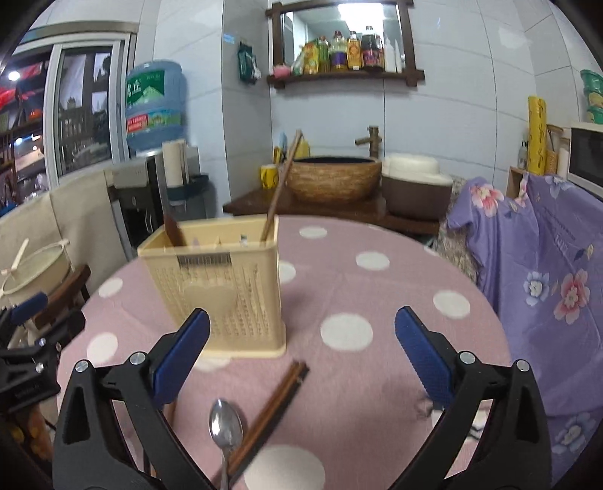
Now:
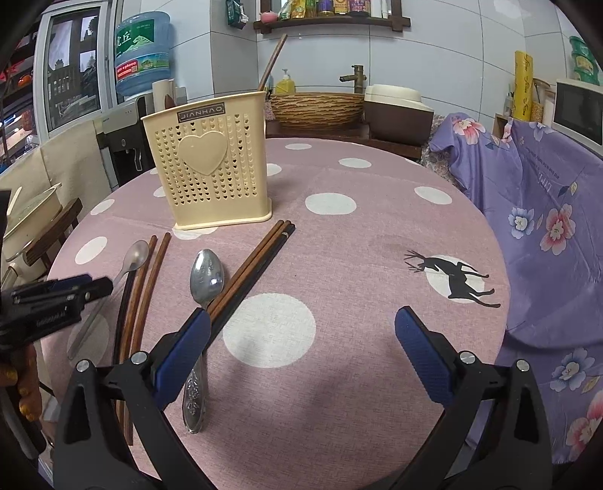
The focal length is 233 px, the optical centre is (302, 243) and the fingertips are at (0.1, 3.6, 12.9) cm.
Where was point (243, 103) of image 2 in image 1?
[253, 256]
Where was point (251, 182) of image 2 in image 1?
[264, 324]
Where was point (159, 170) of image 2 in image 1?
[163, 299]
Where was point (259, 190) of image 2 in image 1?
[273, 329]
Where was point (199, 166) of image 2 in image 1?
[207, 309]
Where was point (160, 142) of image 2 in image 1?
[162, 278]
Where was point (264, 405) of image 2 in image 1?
out of view
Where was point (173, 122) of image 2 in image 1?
[174, 264]
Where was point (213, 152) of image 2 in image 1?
[220, 302]
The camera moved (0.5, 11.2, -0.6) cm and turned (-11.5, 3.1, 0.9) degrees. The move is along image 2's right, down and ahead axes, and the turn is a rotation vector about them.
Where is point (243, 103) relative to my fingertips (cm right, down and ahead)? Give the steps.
In image 1: (253, 256)
Lens distortion: too large to triangulate
Depth ≈ 19.5 cm
Right of the camera ≈ -5.8 cm
Down from the camera ≈ -13.9 cm
Offset = (right, down, depth) − fingertips = (-5.8, -13.9, 19.5) − (0.1, 3.6, 12.9) = (-5.9, -17.5, 6.6) cm
Would closing now pinch that exact spot? no
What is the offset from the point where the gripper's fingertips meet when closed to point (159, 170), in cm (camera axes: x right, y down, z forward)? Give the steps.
In image 1: (163, 299)
Lens distortion: too large to triangulate
Depth ≈ 22.4 cm
Right of the camera ≈ -16.7 cm
Down from the camera ≈ -8.5 cm
Offset = (right, down, depth) − fingertips = (-16.7, -8.5, 22.4) − (0.1, 3.6, 12.9) = (-16.8, -12.1, 9.5) cm
Would closing now pinch that exact spot? no
